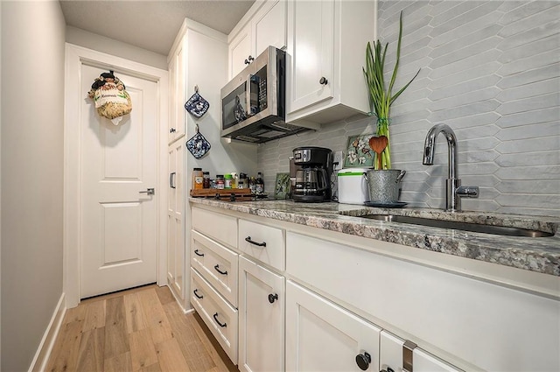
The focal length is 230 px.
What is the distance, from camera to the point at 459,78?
37.6 inches

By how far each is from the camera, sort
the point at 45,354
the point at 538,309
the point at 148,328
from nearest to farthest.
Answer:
the point at 538,309 < the point at 45,354 < the point at 148,328

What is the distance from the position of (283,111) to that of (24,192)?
1.36m

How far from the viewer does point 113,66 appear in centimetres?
225

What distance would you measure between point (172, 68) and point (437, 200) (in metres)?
2.50

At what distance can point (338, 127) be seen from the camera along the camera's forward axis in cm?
145

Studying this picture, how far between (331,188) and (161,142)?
1938mm

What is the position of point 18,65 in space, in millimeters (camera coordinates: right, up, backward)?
(-1177, 544, -1058)

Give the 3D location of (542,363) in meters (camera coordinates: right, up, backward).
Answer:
(0.39, -0.27, -0.35)

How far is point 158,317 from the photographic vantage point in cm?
183

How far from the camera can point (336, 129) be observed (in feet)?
4.80

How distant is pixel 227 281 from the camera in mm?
1273

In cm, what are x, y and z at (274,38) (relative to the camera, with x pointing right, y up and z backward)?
(-4, 95, -151)

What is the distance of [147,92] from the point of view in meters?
2.46

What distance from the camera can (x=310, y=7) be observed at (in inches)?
49.1

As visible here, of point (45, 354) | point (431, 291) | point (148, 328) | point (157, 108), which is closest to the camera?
point (431, 291)

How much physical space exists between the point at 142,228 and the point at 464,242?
268cm

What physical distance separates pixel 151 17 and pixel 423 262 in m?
2.49

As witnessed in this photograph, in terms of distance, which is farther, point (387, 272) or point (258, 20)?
point (258, 20)

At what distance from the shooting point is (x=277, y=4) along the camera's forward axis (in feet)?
4.89

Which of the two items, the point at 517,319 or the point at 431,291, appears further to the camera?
the point at 431,291

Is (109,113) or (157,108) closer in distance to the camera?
(109,113)

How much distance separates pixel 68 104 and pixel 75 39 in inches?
23.1
